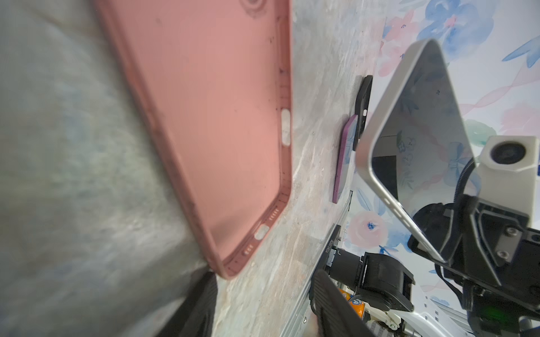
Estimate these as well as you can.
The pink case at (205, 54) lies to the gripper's left.
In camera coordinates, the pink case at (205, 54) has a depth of 6.5 centimetres.
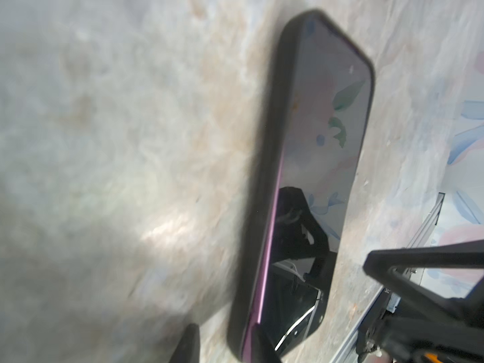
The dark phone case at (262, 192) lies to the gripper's right.
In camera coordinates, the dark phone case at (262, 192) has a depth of 9.5 centimetres.
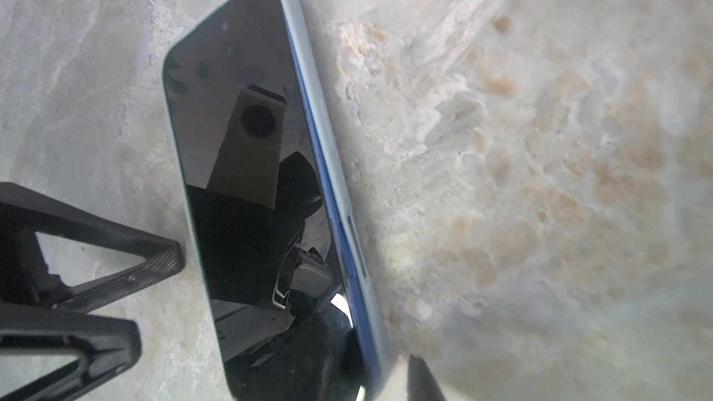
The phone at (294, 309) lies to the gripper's left.
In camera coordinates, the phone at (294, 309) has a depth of 11.2 centimetres.
